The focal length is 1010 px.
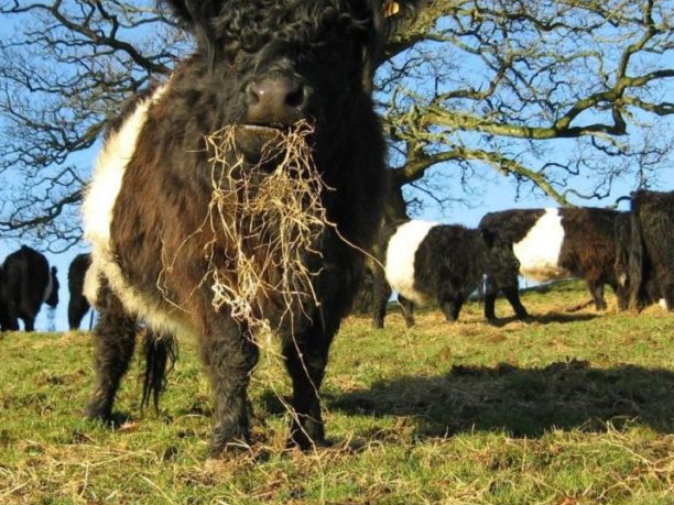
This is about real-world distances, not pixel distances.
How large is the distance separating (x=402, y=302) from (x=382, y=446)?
12.2m

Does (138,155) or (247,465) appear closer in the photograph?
(247,465)

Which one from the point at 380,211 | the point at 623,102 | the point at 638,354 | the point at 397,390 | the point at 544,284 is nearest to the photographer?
the point at 380,211

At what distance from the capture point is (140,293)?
6.66 meters

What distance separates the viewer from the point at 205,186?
5.60 metres

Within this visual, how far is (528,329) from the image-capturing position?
15.0m

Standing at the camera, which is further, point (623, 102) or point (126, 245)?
point (623, 102)

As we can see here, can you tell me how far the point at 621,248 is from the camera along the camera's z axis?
61.5 ft

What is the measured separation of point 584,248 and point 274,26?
14645 millimetres

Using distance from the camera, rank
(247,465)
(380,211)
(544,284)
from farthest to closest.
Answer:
(544,284) → (380,211) → (247,465)

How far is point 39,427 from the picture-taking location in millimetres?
6657

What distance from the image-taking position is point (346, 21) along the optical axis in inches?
224

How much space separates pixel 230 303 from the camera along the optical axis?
536 cm

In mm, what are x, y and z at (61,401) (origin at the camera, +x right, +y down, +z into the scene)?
(-2144, 1156, 7744)

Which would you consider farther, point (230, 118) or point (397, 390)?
point (397, 390)

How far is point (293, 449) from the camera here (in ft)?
18.0

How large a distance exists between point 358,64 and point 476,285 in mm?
12353

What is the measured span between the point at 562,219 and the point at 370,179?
14305mm

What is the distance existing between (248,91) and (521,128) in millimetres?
16130

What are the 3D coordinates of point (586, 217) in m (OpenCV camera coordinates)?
(4.78, -0.68, 19.65)

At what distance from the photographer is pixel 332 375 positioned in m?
9.13

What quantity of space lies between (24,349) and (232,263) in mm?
8530

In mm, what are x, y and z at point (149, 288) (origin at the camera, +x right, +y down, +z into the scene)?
(-1214, 235, 6464)
